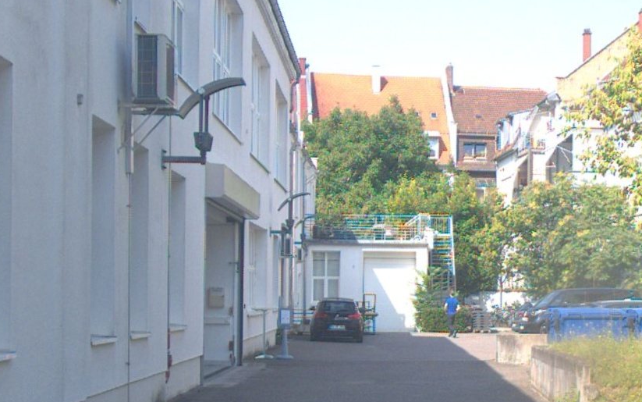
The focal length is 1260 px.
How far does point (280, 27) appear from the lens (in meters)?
35.1

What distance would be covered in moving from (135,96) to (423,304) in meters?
43.0

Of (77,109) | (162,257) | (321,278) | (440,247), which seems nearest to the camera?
(77,109)

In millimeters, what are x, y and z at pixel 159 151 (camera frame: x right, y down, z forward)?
(-2134, -625, 17208)

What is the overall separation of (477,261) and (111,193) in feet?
182

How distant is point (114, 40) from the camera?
47.4 feet

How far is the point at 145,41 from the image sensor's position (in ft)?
48.3

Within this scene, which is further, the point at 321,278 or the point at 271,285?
the point at 321,278

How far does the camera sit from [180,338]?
20.0 m

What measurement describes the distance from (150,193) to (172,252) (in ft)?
12.9

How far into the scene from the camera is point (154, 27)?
17016 mm

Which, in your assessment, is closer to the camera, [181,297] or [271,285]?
[181,297]

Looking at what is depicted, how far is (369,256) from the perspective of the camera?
5881 cm

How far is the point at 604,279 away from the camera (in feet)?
199

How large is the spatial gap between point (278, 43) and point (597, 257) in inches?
1153

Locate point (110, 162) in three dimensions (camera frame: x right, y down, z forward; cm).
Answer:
(-236, -40, 1460)

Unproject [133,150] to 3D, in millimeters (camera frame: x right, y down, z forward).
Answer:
(-2192, -555, 15225)

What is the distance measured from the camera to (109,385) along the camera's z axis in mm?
14095

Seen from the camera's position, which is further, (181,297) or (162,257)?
(181,297)

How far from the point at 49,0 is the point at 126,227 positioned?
385 centimetres

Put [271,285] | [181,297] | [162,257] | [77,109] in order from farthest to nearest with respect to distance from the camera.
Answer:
[271,285] → [181,297] → [162,257] → [77,109]

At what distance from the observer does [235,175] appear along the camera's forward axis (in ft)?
88.4

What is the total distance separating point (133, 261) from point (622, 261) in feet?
157
